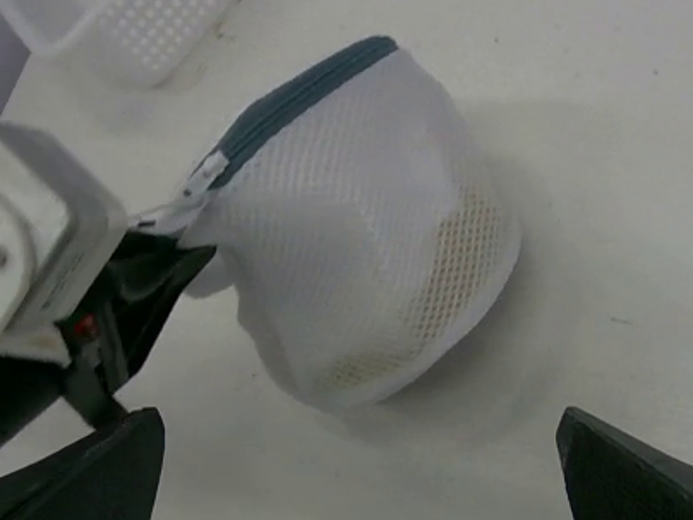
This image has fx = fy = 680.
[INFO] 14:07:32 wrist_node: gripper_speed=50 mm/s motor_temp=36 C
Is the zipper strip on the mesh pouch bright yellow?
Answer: No, the zipper strip is a dark grey-blue.
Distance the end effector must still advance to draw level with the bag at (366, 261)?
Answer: About 13 centimetres
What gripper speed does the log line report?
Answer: 50 mm/s
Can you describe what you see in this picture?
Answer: A white mesh bag with a grey-blue zipper is on a white surface, with a black and white gripper at its left side and part of a white perforated container in the top left corner.
